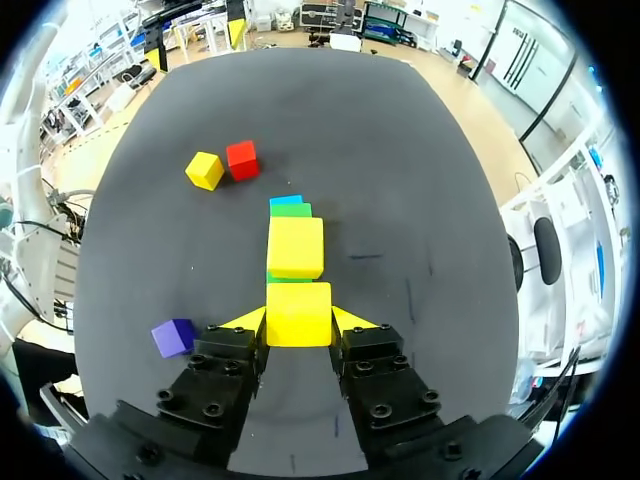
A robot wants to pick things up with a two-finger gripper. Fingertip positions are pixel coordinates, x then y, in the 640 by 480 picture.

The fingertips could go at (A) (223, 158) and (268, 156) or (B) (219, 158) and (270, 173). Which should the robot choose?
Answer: A

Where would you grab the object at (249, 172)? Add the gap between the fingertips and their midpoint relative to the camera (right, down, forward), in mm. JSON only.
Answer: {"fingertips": [[224, 151], [268, 181]], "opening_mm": 79, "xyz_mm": [-71, -79, 228]}

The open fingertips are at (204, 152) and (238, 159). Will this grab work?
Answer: No

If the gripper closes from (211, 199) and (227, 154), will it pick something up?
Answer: No

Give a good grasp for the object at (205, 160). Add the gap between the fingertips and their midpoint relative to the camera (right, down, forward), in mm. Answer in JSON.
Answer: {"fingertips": [[197, 204], [218, 150]], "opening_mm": 78, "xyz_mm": [-115, -68, 222]}

